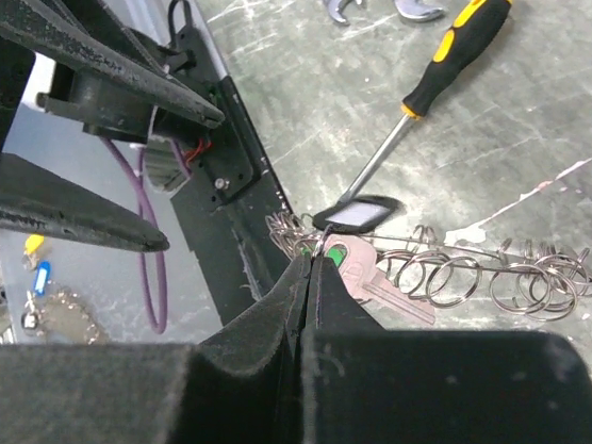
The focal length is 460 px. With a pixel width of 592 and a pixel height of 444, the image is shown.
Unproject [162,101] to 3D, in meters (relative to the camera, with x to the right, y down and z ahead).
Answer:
(-0.036, -0.033, 0.127)

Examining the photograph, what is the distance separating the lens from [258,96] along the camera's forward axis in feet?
1.461

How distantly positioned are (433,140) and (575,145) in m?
0.096

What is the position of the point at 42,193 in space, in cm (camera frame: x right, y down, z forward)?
(-7.0, -0.8, 13.2)

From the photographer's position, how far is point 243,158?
0.441m

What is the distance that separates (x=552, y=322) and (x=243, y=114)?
321 mm

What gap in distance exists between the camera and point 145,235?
0.443 feet

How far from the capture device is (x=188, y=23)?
486 mm

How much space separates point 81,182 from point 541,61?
543 mm

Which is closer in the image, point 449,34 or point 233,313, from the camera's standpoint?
point 449,34

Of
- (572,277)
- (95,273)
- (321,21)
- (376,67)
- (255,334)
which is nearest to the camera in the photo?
(255,334)

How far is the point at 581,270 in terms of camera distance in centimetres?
27.8

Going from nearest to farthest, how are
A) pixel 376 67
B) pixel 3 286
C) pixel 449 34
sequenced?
pixel 449 34
pixel 376 67
pixel 3 286

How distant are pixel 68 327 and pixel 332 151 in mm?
425

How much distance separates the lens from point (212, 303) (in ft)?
1.509

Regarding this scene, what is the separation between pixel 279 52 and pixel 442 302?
27.0cm

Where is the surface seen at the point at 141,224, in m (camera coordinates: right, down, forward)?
(-0.045, 0.001, 0.139)

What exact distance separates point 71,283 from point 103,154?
0.170 metres

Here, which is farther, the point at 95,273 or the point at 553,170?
the point at 95,273

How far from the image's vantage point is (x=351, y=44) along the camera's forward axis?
0.386 meters

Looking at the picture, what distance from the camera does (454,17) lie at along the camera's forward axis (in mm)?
333

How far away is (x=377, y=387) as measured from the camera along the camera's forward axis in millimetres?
31
